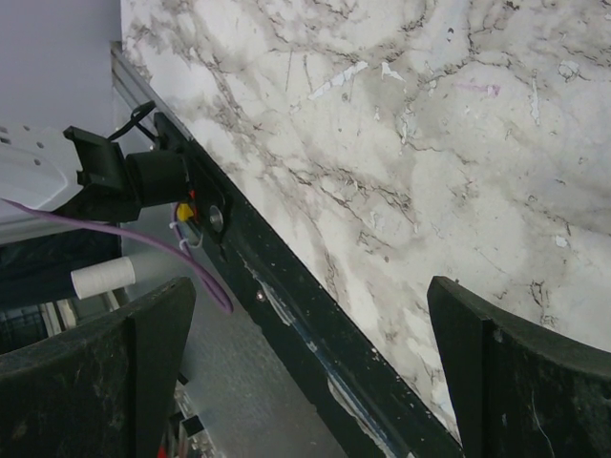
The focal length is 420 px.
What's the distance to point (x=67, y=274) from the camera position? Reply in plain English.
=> Point (x=67, y=274) appears at a camera distance of 87.6 centimeters.
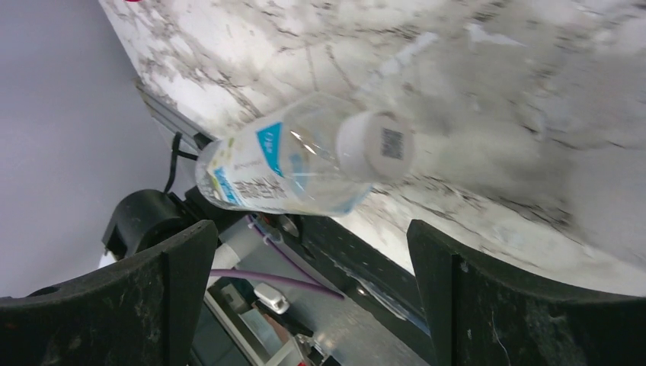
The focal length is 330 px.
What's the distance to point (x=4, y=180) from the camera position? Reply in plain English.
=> Point (x=4, y=180) appears at a camera distance of 46.7 centimeters.
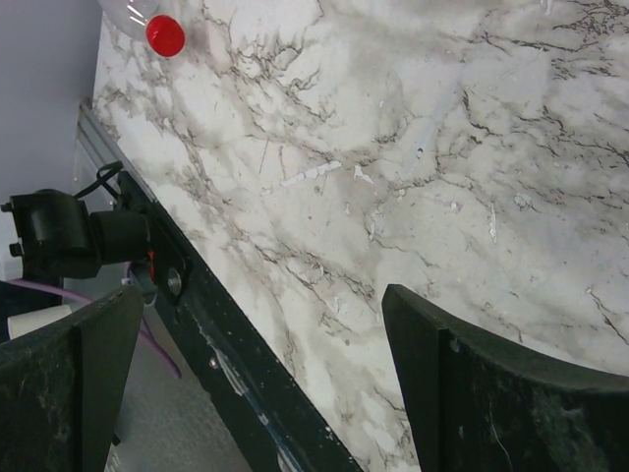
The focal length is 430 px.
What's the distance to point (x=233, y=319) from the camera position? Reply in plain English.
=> Point (x=233, y=319) appears at a camera distance of 40.3 centimeters.
